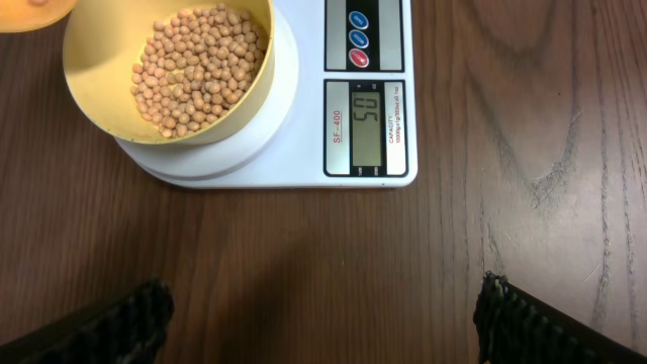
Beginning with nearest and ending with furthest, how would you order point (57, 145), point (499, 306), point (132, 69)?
point (499, 306) → point (132, 69) → point (57, 145)

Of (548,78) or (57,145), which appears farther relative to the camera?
(57,145)

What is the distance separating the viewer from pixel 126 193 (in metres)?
0.25

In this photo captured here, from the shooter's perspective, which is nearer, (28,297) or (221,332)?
(221,332)

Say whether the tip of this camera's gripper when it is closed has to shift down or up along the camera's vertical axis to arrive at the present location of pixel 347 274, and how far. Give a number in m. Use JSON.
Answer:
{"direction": "down", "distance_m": 0.026}

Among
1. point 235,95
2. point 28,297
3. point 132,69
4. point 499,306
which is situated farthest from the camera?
point 28,297

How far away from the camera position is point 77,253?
0.802ft

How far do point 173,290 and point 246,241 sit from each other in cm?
6.1

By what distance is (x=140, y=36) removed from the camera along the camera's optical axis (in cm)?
21.2

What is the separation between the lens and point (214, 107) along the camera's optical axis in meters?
0.19

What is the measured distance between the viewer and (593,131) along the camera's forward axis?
216 millimetres

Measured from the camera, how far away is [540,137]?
219 mm

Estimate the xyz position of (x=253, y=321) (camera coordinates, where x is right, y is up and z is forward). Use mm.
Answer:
(-48, -91, 215)

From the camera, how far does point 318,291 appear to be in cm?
21.4

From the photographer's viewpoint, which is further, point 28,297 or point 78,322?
point 28,297

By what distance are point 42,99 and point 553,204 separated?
1.321 ft

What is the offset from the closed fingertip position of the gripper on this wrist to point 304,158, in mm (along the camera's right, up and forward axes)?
(-13, 50, 118)

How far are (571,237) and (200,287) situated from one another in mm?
245

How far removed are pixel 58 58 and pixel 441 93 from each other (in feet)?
1.06

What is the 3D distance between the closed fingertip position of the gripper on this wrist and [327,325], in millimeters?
128

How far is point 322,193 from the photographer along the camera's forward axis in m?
0.23

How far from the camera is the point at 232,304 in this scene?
0.22m

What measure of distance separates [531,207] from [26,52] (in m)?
0.43

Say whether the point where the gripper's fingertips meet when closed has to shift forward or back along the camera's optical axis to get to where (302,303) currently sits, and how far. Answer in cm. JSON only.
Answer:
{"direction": "forward", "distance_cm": 11.9}

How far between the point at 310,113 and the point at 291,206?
0.07m

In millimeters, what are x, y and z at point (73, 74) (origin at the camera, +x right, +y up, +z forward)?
(-139, 60, 178)

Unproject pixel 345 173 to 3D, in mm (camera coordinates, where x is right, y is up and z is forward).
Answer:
(12, 6, 210)
